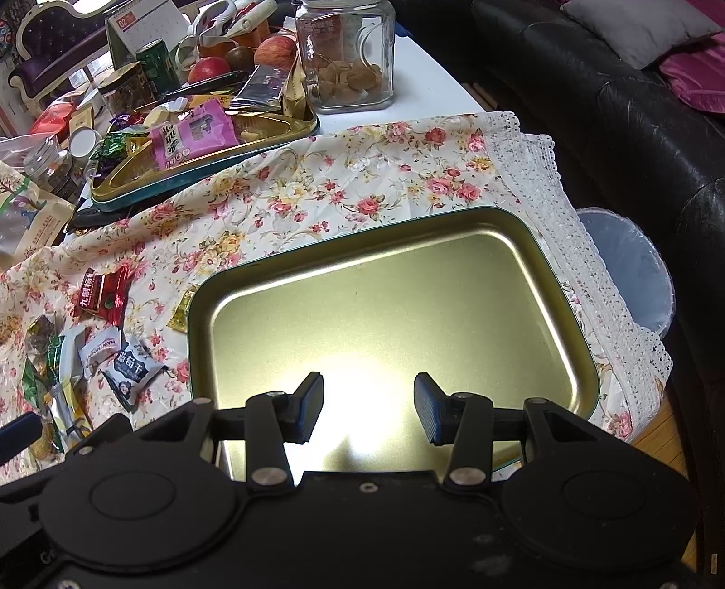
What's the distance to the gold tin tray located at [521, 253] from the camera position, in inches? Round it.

About 12 inches from the camera.

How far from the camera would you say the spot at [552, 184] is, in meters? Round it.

About 0.35 meters.

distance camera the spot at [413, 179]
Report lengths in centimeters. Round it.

35 centimeters or so.

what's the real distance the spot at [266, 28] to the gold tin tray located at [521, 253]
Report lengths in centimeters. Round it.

About 73 centimeters, straight-line.

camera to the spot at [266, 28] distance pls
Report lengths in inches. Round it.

Depth: 22 inches.

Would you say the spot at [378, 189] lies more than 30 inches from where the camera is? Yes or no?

no

